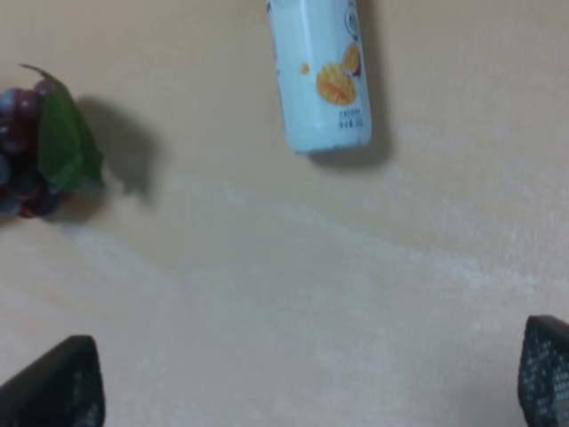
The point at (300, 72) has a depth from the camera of 30.1 cm.
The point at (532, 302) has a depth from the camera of 35.5 cm.
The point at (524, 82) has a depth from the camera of 34.4 cm.
